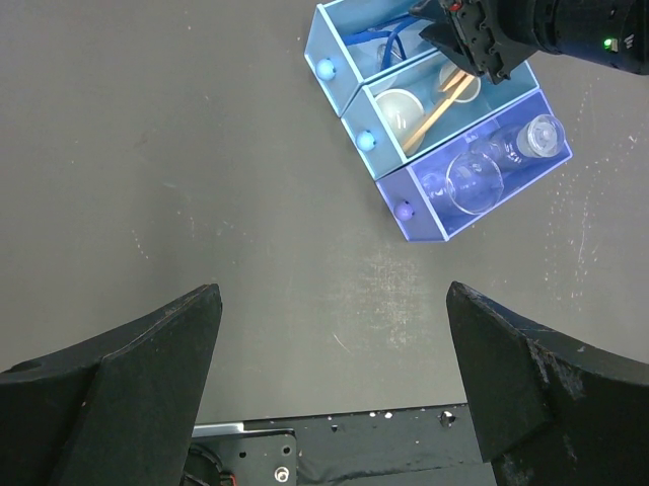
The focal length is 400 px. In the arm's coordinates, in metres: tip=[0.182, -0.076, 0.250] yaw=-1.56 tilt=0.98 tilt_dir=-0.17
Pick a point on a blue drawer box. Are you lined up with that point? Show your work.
Blue drawer box: pixel (363, 120)
Going straight down, the gripper lands at: (271, 283)
Gap right in the picture ≈ 0.078 m
Gap up in the picture ≈ 0.150 m
Picture right, in the arm's axes = (cos(yaw), sin(yaw)) = (cos(-1.56), sin(-1.56)) = (0.011, -1.000)
Picture up, in the arm's axes = (-sin(yaw), cos(yaw)) = (1.000, 0.011)
Move = gap right · picture right + gap up · picture up = 0.078 · (0.011, -1.000) + 0.150 · (1.000, 0.011) = (0.151, -0.076) m
Target = tip + move = (0.182, -0.076) + (0.151, -0.076) = (0.333, -0.152) m
Distance to move = √(0.151² + (-0.076)²) = 0.169 m
Lined up (within 0.02 m)? 0.169 ≥ 0.02, so no
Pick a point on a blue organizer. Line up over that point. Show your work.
Blue organizer: pixel (400, 187)
Going straight down, the gripper lands at: (271, 283)
Gap right in the picture ≈ 0.113 m
Gap up in the picture ≈ 0.089 m
Picture right, in the arm's axes = (cos(yaw), sin(yaw)) = (cos(-1.56), sin(-1.56)) = (0.011, -1.000)
Picture up, in the arm's axes = (-sin(yaw), cos(yaw)) = (1.000, 0.011)
Move = gap right · picture right + gap up · picture up = 0.113 · (0.011, -1.000) + 0.089 · (1.000, 0.011) = (0.090, -0.112) m
Target = tip + move = (0.182, -0.076) + (0.090, -0.112) = (0.272, -0.188) m
Distance to move = √(0.090² + (-0.112)²) = 0.144 m
Lined up before the move (within 0.02 m)? 0.144 ≥ 0.02, so no
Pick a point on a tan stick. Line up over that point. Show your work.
Tan stick: pixel (449, 100)
Going straight down, the gripper lands at: (271, 283)
Gap right in the picture ≈ 0.160 m
Gap up in the picture ≈ 0.172 m
Picture right, in the arm's axes = (cos(yaw), sin(yaw)) = (cos(-1.56), sin(-1.56)) = (0.011, -1.000)
Picture up, in the arm's axes = (-sin(yaw), cos(yaw)) = (1.000, 0.011)
Move = gap right · picture right + gap up · picture up = 0.160 · (0.011, -1.000) + 0.172 · (1.000, 0.011) = (0.174, -0.158) m
Target = tip + move = (0.182, -0.076) + (0.174, -0.158) = (0.356, -0.234) m
Distance to move = √(0.174² + (-0.158)²) = 0.235 m
Lined up before the move (within 0.02 m)? 0.235 ≥ 0.02, so no
